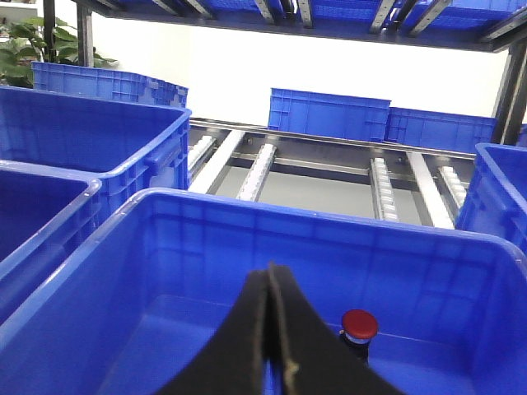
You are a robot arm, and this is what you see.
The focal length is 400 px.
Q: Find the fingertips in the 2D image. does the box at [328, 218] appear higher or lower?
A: In the 2D image, the box at [328, 218] appears higher than the fingertips.
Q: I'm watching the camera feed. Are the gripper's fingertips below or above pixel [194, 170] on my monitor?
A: The gripper's fingertips appear below pixel [194, 170] in the photo.
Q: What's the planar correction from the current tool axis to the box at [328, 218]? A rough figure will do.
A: You'd move 7 cm to the right and 12 cm down.
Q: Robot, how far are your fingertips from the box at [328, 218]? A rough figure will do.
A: Looks like 35 cm.
